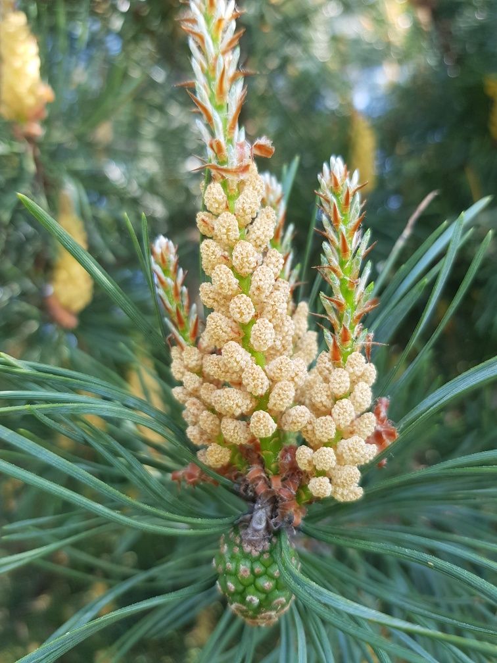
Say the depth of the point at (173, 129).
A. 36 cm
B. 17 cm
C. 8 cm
A
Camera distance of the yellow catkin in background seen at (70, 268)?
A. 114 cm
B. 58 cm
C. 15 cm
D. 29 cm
D
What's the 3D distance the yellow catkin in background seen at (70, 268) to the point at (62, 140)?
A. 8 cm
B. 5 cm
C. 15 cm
B
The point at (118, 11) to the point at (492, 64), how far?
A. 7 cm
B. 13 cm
B
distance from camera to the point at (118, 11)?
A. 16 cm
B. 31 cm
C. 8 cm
B
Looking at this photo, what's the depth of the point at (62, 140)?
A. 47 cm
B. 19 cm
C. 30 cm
C
